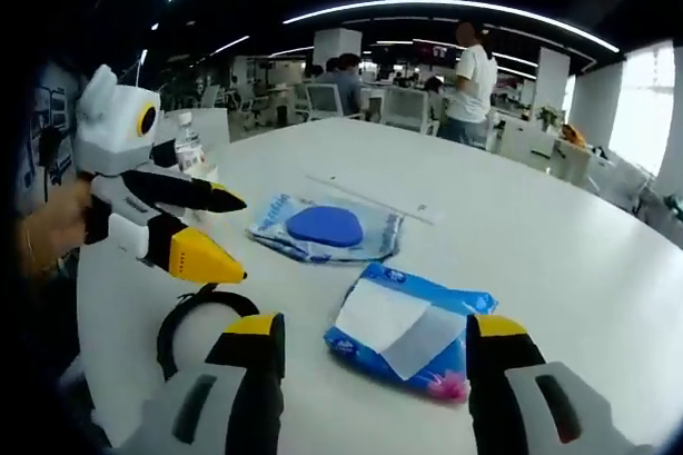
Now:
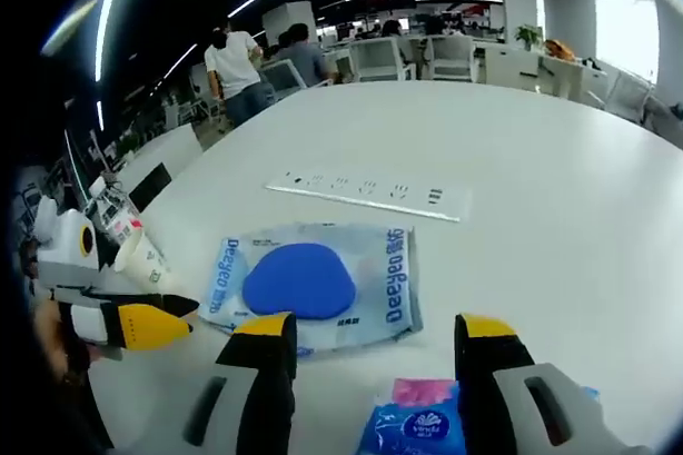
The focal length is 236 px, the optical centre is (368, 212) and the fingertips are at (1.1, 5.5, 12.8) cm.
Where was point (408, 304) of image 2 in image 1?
[393, 243]
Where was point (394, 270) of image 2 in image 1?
[389, 229]
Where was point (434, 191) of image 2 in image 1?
[422, 205]
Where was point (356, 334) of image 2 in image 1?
[359, 254]
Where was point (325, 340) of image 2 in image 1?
[339, 254]
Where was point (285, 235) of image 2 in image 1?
[323, 201]
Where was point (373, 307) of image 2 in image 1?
[372, 244]
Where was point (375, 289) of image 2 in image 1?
[375, 236]
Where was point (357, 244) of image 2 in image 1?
[369, 215]
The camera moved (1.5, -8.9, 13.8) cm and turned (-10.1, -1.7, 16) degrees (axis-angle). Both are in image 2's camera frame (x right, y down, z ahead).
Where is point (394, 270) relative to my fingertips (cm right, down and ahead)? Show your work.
In image 1: (389, 229)
Lens distortion: small
Corrected for the turn = (389, 229) rotated by (10.1, 1.7, -16) degrees = (394, 180)
Disparity in y = 180 − 270 = -90 px
Pixels from centre = 180 − 212 = -32 px
Depth = (focal length × move down − pixels from centre × move ahead) ÷ disparity = (236 × (-8.9) − (-32) × 13.8) ÷ (-90) = (-2100.4 − (-441.6)) ÷ (-90) = -1658.8 ÷ (-90) = 18.4 cm
Right of the camera ≈ 2.1 cm
Down from the camera ≈ 4.7 cm
From the fingertips = (right, down, depth) − fingertips = (2.1, 4.7, 18.4) − (1.1, 5.5, 12.8) = (1.0, -0.8, 5.6) cm
Between the fingers? no
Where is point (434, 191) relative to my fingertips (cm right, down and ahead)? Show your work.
In image 1: (422, 205)
Lens distortion: small
Corrected for the turn = (422, 205) rotated by (10.1, 1.7, -16) degrees = (421, 147)
Disparity in y = 147 − 191 = -44 px
Pixels from centre = 147 − 212 = -65 px
Depth = (focal length × move down − pixels from centre × move ahead) ÷ disparity = (236 × (-8.9) − (-65) × 13.8) ÷ (-44) = (-2100.4 − (-897)) ÷ (-44) = -1203.4 ÷ (-44) = 27.4 cm
Right of the camera ≈ 7.8 cm
Down from the camera ≈ -2.5 cm
From the fingertips = (right, down, depth) − fingertips = (7.8, -2.5, 27.4) − (1.1, 5.5, 12.8) = (6.7, -8.0, 14.6) cm
Between the fingers? no
